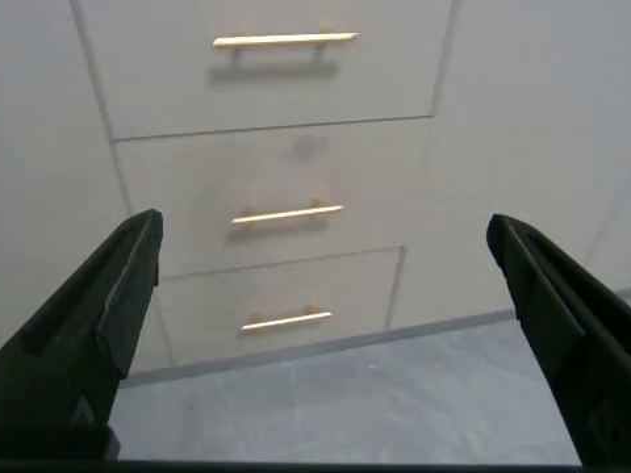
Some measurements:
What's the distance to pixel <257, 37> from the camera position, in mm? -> 469
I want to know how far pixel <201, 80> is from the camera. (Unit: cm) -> 48.3
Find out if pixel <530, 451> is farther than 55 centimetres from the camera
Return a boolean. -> True
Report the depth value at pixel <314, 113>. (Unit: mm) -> 546
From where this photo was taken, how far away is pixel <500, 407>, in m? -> 0.842
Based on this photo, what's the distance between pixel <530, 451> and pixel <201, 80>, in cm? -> 82.1
